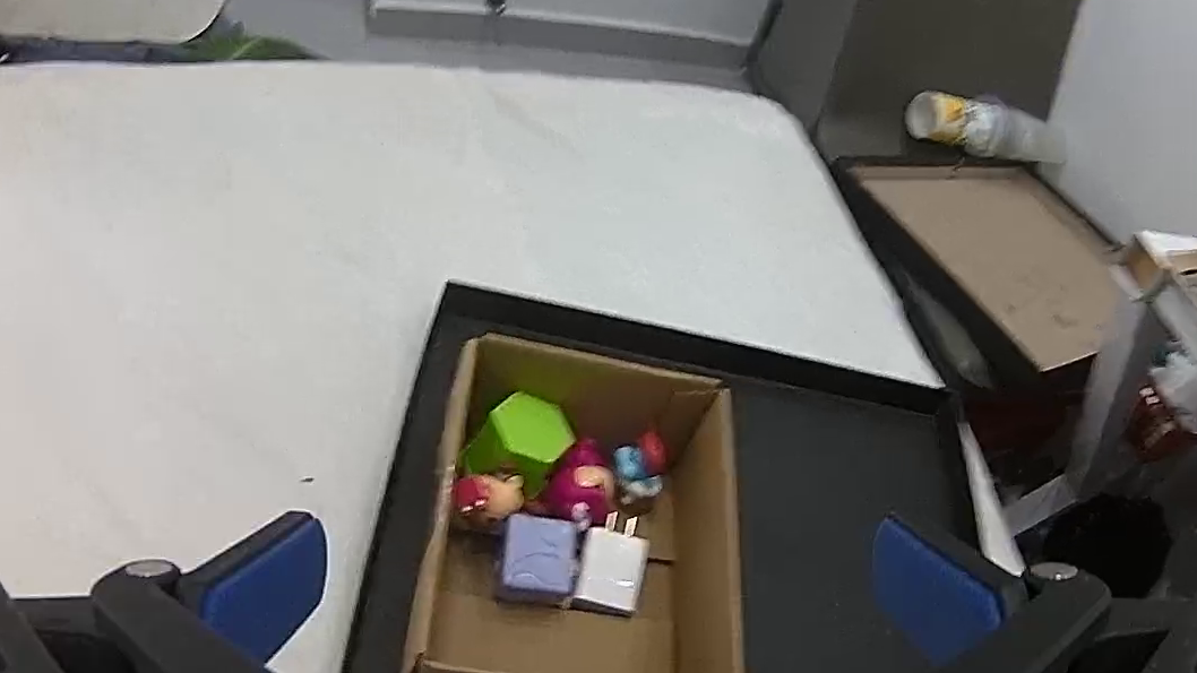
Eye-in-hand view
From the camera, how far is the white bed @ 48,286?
Approx. 54.1 cm
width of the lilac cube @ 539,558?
Approx. 4.4 cm
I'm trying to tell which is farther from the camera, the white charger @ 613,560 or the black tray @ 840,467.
The black tray
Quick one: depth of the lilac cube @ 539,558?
Approx. 45.0 cm
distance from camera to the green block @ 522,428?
Approx. 49.0 cm
